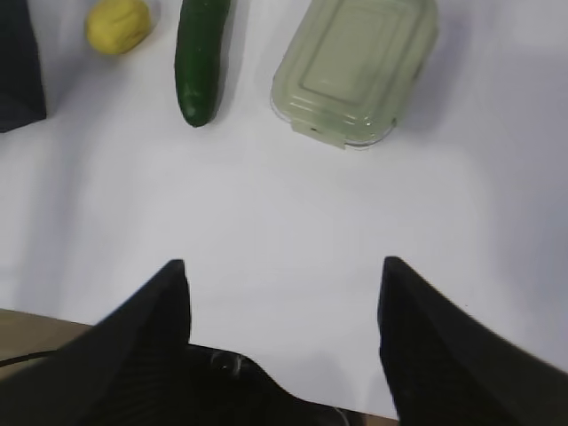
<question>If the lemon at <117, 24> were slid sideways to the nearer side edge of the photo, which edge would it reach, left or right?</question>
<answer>left</answer>
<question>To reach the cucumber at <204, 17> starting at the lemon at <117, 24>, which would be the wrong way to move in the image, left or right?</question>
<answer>left</answer>
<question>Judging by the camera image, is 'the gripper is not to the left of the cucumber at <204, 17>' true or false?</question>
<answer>true</answer>
